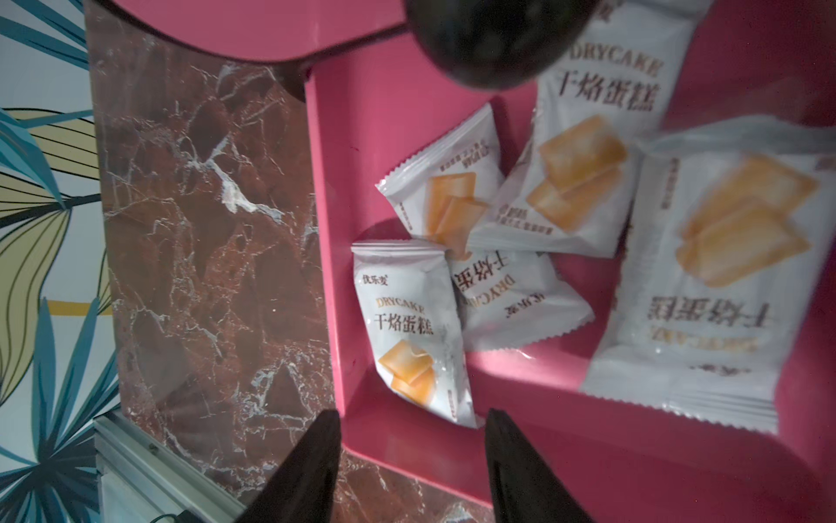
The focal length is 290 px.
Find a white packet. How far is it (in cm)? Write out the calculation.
Pixel: (733, 222)
Edges: (683, 414), (755, 117)
Apparent size = sqrt((755 - 683)**2 + (414 - 117)**2) = 306 px
Real size ~ 8.2 cm
Depth = focal length * real size / apparent size = 290 * 8.2 / 306 = 7.8 cm
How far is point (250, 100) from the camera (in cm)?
20.2
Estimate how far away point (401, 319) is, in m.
0.129
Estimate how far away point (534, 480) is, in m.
0.065
